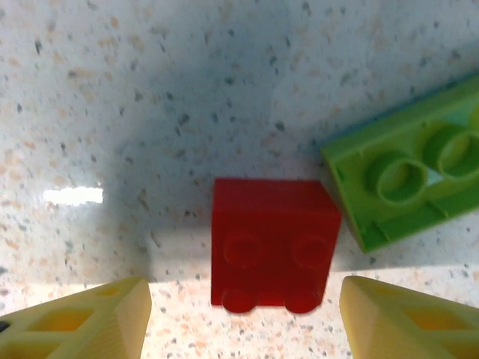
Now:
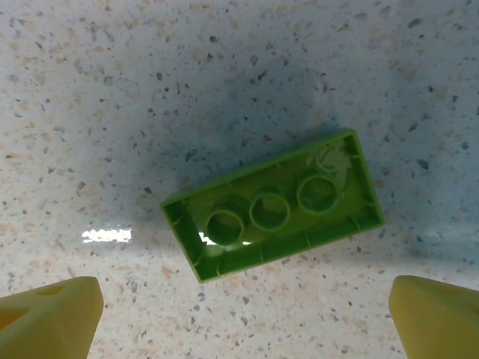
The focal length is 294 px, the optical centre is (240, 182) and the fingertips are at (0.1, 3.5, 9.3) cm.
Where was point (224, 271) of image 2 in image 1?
[395, 235]
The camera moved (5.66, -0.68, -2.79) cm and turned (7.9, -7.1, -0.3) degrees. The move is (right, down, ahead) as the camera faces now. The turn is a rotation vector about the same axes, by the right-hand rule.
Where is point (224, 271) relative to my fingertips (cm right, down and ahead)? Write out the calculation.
In image 1: (395, 235)
Lens distortion: small
Without the rotation = (395, 235) rotated by (-7.9, 7.1, 0.3) degrees = (452, 285)
Disparity in x = 452 - 224 = 228 px
Pixels from centre = 452 - 240 = 212 px
Depth = (focal length * move right - pixels from centre * move ahead) / disparity = (294 * 5.66 - 212 * (-2.79)) / 228 = (1664.04 - (-591.48)) / 228 = 2255.52 / 228 = 9.9 cm
Right of the camera = (x - centre x) * depth / focal length = (224 - 240) * 9.9 / 294 = -0.5 cm
Down from the camera = (y - centre y) * depth / focal length = (271 - 182) * 9.9 / 294 = 3.0 cm
Offset = (right, down, depth) - fingertips = (-0.5, 3.0, 9.9) - (0.1, 3.5, 9.3) = (-0.6, -0.5, 0.6) cm
Between the fingers? maybe
